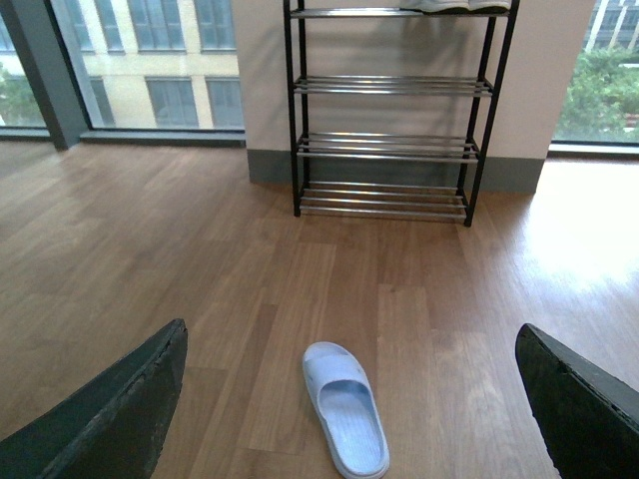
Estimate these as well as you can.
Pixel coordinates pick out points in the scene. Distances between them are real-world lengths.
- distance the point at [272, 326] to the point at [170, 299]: 0.25 meters
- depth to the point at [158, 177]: 1.44 meters
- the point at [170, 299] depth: 0.88 meters
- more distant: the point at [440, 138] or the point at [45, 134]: the point at [45, 134]
